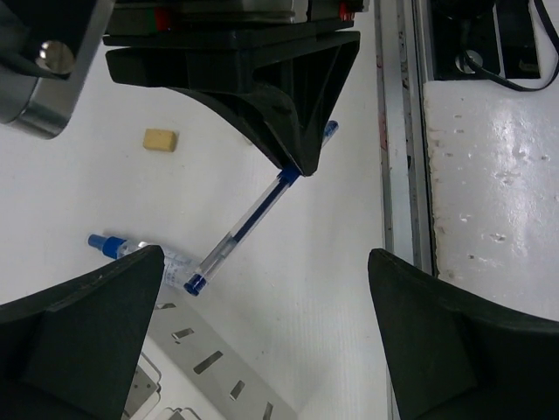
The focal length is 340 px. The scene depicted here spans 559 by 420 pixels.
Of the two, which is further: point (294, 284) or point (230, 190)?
point (230, 190)

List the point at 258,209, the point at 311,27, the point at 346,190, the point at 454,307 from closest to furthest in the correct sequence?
1. the point at 454,307
2. the point at 311,27
3. the point at 258,209
4. the point at 346,190

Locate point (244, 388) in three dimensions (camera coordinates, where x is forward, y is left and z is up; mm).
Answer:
(277, 26, -141)

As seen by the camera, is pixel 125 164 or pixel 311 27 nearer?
pixel 311 27

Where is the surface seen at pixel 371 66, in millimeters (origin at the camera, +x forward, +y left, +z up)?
(392, -111, 171)

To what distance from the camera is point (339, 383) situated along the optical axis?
328 mm

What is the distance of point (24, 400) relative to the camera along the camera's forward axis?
0.071 metres

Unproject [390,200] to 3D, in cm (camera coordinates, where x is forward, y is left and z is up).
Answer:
(36.9, -12.5, 1.6)

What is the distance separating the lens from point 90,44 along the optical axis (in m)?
0.067

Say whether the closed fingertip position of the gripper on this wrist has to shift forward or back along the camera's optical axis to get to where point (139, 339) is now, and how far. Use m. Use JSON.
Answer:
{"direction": "back", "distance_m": 0.023}

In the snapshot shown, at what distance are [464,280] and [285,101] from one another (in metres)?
0.294

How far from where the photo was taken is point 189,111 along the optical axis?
0.399m

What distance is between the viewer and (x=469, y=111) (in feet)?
1.218

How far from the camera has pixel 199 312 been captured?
13.85 inches

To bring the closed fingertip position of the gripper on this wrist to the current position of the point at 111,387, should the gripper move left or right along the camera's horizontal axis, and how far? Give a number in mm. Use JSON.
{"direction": "left", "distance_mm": 46}

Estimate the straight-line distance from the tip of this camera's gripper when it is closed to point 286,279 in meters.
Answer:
0.209

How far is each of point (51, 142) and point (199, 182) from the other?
194mm

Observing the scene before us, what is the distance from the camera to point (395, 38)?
0.409 meters

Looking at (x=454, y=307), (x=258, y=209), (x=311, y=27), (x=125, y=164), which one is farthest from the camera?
(x=125, y=164)

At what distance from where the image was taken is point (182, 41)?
9.9 cm

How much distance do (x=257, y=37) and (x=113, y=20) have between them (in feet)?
0.167

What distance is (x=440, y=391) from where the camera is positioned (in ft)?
0.277

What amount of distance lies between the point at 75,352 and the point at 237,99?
0.364ft

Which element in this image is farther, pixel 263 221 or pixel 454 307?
pixel 263 221

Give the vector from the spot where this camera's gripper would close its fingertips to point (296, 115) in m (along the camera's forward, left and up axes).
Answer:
(0.000, -0.015, 0.060)

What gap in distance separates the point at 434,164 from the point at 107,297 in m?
0.350

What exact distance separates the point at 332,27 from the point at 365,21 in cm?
32.9
